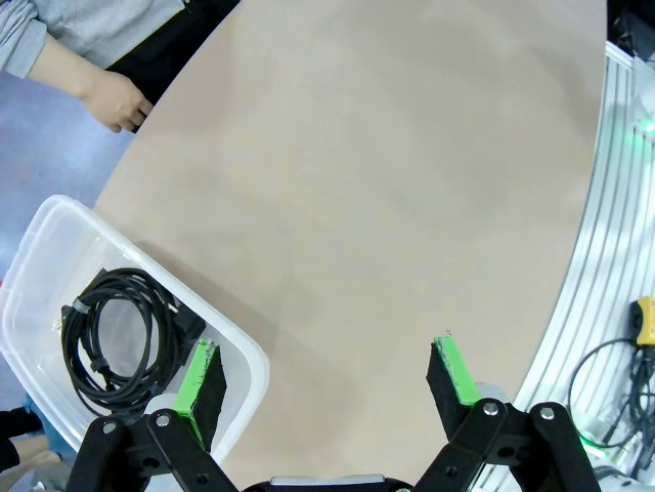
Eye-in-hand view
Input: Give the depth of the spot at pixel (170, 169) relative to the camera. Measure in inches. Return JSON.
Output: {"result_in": 18.0}
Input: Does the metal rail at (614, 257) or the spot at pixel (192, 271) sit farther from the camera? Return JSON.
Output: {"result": "metal rail at (614, 257)"}
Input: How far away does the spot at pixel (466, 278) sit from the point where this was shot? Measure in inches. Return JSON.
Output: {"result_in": 15.7}
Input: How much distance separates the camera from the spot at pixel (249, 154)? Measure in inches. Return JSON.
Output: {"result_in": 17.8}
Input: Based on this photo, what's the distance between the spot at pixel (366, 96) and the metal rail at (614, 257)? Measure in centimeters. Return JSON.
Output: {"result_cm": 51.0}
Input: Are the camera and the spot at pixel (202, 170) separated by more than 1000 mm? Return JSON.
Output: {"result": false}
